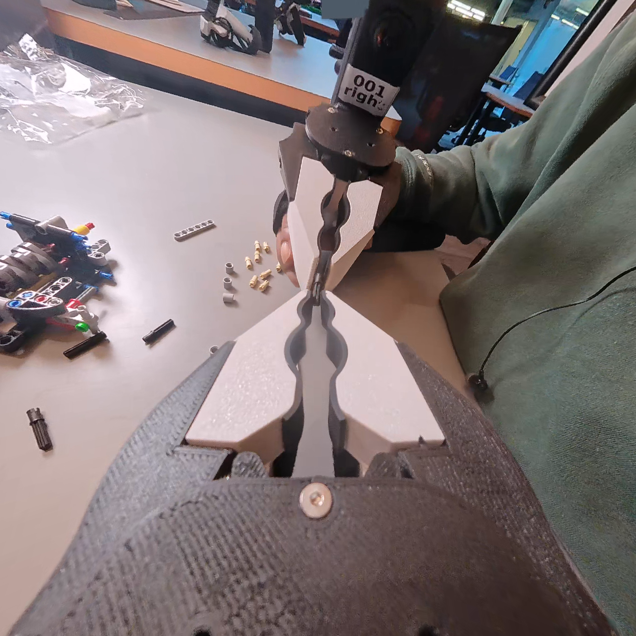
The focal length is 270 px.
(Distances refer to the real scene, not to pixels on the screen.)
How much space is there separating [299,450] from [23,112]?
491 millimetres

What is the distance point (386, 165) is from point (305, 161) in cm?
6.1

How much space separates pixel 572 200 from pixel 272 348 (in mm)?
271

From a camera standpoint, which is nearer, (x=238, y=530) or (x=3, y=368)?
(x=238, y=530)

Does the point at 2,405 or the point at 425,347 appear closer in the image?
the point at 2,405

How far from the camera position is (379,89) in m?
0.189

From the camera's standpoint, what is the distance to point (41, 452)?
5.46 inches

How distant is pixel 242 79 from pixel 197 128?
0.156 m

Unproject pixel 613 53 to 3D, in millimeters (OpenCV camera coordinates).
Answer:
(259, -231, 233)

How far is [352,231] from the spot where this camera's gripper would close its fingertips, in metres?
0.055

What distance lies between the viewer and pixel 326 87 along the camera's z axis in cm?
59.3

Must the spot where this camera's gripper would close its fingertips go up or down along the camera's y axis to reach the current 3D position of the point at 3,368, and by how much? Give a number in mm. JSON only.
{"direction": "down", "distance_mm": 45}

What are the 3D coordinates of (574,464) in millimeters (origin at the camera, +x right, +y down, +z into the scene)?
(154, 88, 160)

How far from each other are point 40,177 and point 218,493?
38.6cm

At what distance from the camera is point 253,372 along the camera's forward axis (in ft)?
0.272

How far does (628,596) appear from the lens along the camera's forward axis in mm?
144

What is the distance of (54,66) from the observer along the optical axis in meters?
0.357

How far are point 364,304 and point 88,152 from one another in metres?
0.376

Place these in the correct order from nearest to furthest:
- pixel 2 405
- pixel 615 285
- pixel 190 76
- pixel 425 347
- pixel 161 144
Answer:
1. pixel 2 405
2. pixel 615 285
3. pixel 425 347
4. pixel 161 144
5. pixel 190 76

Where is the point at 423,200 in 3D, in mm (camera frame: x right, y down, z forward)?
(135, -150, 340)

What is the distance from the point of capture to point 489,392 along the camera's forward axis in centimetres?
21.7

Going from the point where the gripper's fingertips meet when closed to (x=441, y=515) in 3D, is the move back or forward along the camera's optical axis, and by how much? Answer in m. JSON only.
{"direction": "back", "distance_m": 0.104}

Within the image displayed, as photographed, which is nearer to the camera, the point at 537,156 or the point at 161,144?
the point at 537,156

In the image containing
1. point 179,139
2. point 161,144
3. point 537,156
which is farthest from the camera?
point 179,139

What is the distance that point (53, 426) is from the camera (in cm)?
14.7

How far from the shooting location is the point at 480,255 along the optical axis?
0.475 m

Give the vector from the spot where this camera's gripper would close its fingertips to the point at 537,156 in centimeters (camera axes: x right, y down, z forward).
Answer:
(24.0, -16.2, 13.9)
